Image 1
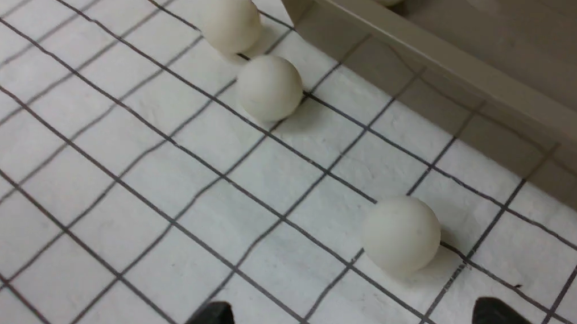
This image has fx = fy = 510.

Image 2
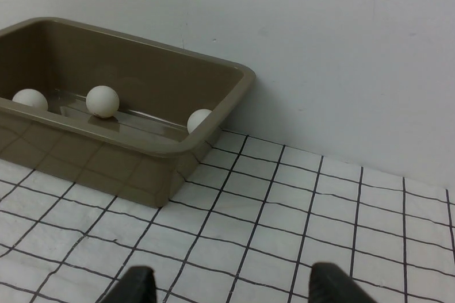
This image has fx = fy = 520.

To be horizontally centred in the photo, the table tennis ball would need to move right.
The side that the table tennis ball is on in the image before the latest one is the right.
